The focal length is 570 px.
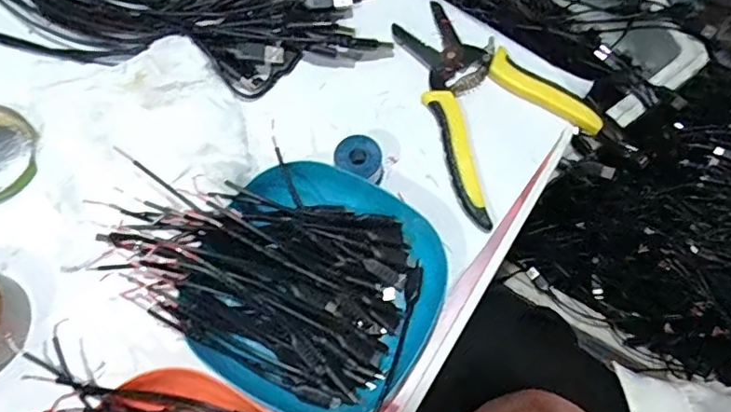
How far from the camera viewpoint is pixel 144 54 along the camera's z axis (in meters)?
0.40

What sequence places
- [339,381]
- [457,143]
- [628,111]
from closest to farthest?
[339,381]
[457,143]
[628,111]

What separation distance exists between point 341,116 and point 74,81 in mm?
178

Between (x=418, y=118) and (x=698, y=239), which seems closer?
(x=418, y=118)

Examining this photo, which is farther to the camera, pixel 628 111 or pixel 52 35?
pixel 628 111

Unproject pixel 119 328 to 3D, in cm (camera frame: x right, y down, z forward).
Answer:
(-14.9, 7.5, 36.0)

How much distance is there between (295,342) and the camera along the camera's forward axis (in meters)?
0.33

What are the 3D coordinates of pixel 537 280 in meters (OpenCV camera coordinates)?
(0.216, 0.093, 0.703)

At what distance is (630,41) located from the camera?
0.64m

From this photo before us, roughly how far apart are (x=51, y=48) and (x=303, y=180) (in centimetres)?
20.6

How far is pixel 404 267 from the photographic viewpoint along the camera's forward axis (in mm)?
355

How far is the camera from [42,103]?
39.9cm

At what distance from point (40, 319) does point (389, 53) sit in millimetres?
285

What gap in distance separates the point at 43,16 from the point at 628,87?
54.9 centimetres

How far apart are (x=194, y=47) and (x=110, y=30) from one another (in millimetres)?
71

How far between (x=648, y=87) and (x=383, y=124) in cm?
35.6

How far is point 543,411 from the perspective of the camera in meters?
0.32

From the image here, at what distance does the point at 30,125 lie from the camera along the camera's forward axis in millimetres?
397

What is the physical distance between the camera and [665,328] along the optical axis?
62.3cm

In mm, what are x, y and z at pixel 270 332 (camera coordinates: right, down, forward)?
(-54, 73, 332)

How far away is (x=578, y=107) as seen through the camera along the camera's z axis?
0.39 meters

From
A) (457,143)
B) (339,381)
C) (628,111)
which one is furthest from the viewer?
(628,111)

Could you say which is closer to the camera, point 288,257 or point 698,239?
point 288,257
